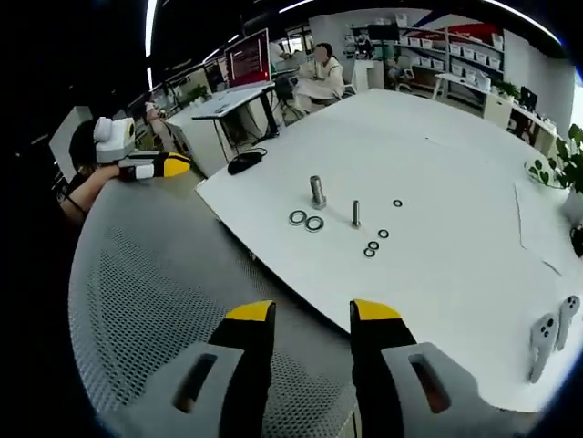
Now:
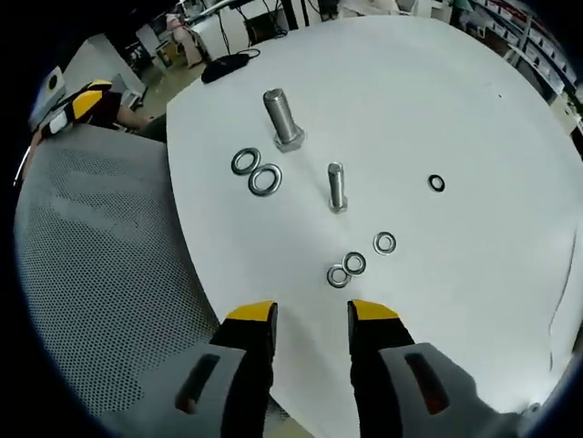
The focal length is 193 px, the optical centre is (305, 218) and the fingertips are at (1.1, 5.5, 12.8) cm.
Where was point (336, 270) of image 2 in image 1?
[365, 252]
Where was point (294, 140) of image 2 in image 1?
[323, 202]
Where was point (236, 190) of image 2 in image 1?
[297, 232]
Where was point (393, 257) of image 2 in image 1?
[390, 241]
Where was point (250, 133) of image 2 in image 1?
[292, 202]
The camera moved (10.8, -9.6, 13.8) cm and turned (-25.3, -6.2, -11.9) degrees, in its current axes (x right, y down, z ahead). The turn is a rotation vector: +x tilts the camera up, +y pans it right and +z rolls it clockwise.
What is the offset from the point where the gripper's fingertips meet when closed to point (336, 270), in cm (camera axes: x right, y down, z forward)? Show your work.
Match in image 1: (365, 252)
Lens distortion: small
Corrected for the turn = (365, 252) rotated by (25.3, 6.2, 11.9) degrees = (390, 180)
Shift in y = 180 − 270 = -90 px
Pixels from centre = 180 − 218 = -38 px
Depth = (focal length × move down − pixels from centre × move ahead) / shift = (193 × (-9.6) − (-38) × 13.8) / (-90) = (-1852.8 − (-524.4)) / (-90) = -1328.4 / (-90) = 14.8 cm
Right of the camera = (x − centre x) × depth / focal length = (336 − 305) × 14.8 / 193 = 2.4 cm
Down from the camera = (y − centre y) × depth / focal length = (270 − 218) × 14.8 / 193 = 4.0 cm
From the fingertips = (right, down, depth) − fingertips = (2.4, 4.0, 14.8) − (1.1, 5.5, 12.8) = (1.3, -1.5, 2.0) cm
If I closed now, would that point be between the fingertips? no
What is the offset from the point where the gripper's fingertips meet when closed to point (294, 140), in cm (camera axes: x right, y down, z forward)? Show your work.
Match in image 1: (323, 202)
Lens distortion: small
Corrected for the turn = (323, 202) rotated by (25.3, 6.2, 11.9) degrees = (362, 113)
Shift in x = 362 − 294 = 68 px
Pixels from centre = 362 − 305 = 57 px
Depth = (focal length × move right − pixels from centre × move ahead) / shift = (193 × 10.8 − 57 × 13.8) / 68 = (2084.4 − 786.6) / 68 = 1297.8 / 68 = 19.1 cm
Right of the camera ≈ -1.1 cm
Down from the camera ≈ -8.2 cm
From the fingertips = (right, down, depth) − fingertips = (-1.1, -8.2, 19.1) − (1.1, 5.5, 12.8) = (-2.2, -13.7, 6.3) cm
If I closed now, would that point be between the fingertips? no
